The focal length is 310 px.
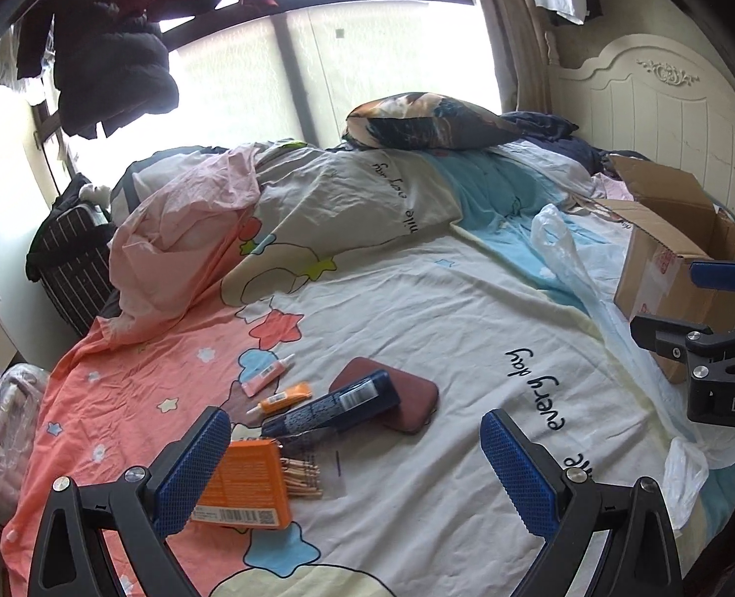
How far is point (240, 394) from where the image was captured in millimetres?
326

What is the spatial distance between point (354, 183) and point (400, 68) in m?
1.038

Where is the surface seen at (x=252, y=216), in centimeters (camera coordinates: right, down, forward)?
(-20.8, -15.2, 51.3)

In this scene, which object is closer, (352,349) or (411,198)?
(352,349)

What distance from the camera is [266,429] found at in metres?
0.254

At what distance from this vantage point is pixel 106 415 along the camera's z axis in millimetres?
320

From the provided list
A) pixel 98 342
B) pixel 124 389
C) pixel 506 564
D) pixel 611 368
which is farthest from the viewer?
pixel 98 342

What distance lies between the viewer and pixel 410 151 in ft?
2.009

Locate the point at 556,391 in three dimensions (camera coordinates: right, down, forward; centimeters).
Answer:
(19.4, 9.0, 25.6)

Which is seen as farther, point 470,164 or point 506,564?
point 470,164

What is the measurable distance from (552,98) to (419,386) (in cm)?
175.9

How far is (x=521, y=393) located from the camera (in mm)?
258

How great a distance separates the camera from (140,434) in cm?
28.6

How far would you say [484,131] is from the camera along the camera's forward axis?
57.5cm

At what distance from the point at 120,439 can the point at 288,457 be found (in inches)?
10.83

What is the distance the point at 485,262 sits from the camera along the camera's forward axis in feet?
1.510

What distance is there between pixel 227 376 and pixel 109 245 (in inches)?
28.59

